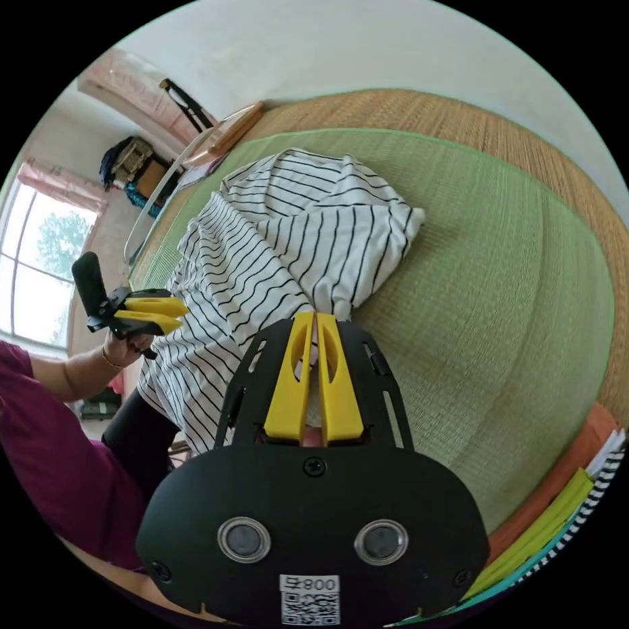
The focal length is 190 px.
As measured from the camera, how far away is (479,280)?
15.9cm

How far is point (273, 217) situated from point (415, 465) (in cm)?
35.7

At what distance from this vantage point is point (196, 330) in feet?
1.038

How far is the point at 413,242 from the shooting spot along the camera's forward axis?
7.93 inches

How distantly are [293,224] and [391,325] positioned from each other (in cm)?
20.2

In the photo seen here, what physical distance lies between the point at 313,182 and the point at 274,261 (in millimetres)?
168

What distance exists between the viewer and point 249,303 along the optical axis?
26.3cm

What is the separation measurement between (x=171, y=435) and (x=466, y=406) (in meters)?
0.637

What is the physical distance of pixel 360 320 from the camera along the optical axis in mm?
211

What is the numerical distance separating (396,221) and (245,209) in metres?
0.300

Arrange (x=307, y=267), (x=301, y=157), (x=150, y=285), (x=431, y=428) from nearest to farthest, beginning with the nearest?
1. (x=431, y=428)
2. (x=307, y=267)
3. (x=301, y=157)
4. (x=150, y=285)

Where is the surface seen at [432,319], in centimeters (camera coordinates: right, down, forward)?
(12.3, 0.5, 17.7)

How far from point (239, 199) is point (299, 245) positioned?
24.6cm

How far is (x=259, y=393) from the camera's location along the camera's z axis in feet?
0.228

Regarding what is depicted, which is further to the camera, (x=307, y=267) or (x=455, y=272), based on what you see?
(x=307, y=267)

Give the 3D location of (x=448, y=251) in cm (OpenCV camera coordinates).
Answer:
(15.4, -7.4, 18.1)

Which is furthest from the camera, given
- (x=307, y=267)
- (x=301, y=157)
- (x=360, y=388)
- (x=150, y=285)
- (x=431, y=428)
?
(x=150, y=285)

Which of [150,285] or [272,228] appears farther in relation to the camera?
[150,285]

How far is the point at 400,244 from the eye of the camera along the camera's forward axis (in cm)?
19.2

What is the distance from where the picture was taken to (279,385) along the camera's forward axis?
0.073 m

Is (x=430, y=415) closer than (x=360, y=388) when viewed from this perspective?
No

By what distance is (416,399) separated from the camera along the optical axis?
0.165 meters

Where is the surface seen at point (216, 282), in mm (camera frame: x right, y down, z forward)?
(-172, -57, 307)
